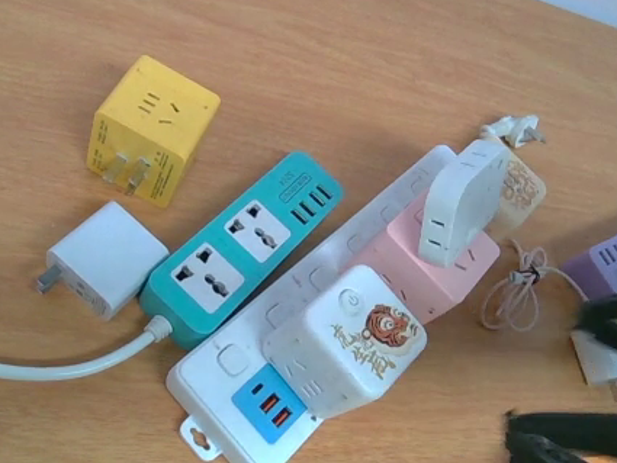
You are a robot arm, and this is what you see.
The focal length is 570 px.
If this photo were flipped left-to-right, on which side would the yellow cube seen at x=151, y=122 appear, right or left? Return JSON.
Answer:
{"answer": "right"}
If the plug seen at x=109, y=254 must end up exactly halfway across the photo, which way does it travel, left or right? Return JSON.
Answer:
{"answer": "right"}
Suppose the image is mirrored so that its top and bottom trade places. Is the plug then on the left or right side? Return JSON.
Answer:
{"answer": "left"}
